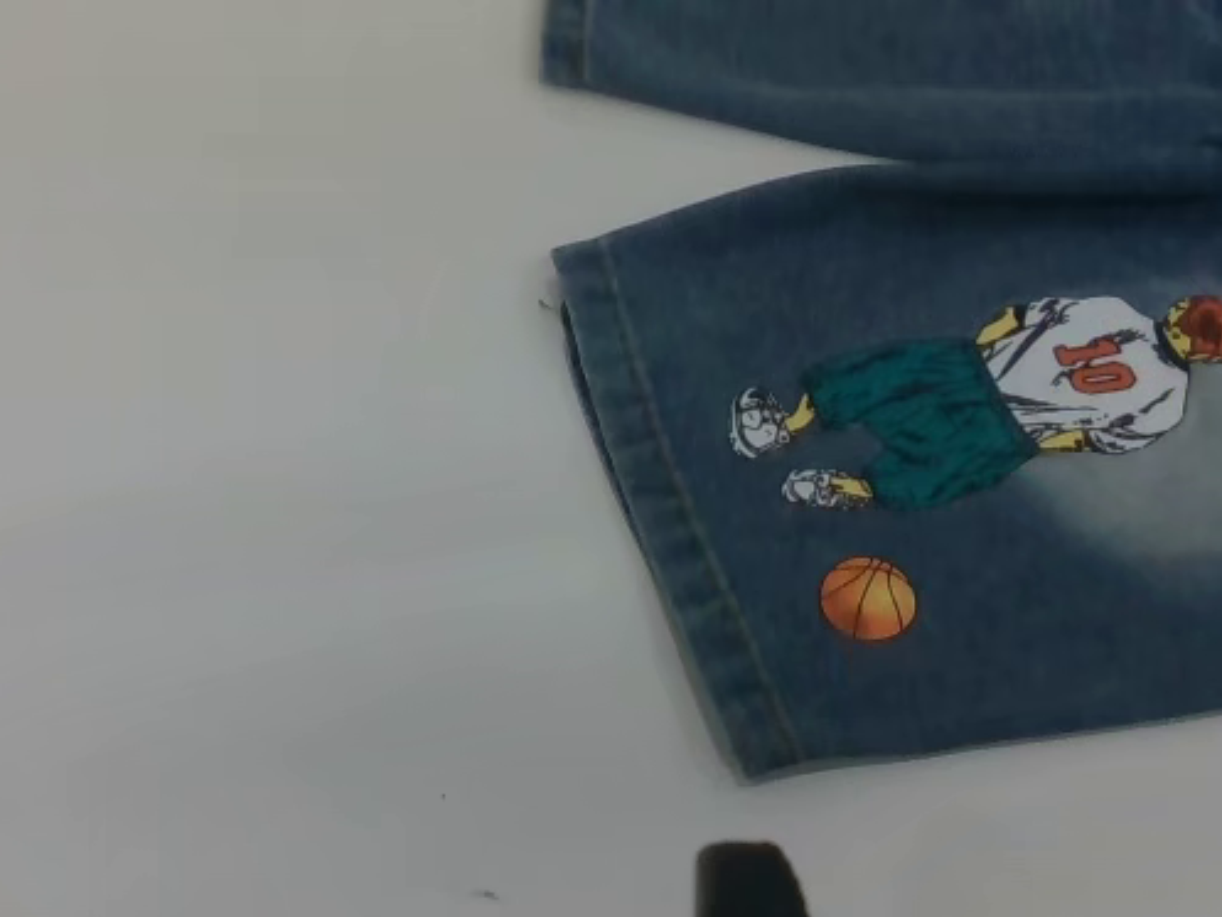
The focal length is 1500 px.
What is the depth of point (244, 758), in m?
0.429
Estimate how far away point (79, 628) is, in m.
0.452
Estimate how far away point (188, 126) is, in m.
0.545
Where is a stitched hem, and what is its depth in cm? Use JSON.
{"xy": [606, 362], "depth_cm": 49.2}
